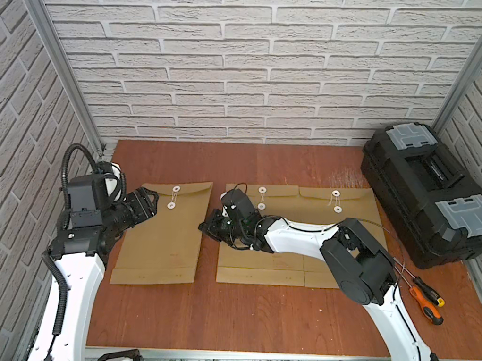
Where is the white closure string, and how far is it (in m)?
(335, 194), 1.096 m
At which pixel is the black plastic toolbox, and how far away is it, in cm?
(412, 176), 93.9 cm
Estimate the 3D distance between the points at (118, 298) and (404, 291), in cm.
75.4
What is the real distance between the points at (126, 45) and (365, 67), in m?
0.707
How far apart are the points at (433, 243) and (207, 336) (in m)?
0.605
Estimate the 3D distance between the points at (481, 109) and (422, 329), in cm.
63.7
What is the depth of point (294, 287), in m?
0.908
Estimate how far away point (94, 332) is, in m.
0.836
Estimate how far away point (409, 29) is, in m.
0.940
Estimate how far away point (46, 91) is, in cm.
95.2
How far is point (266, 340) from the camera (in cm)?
82.9
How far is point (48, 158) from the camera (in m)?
0.957
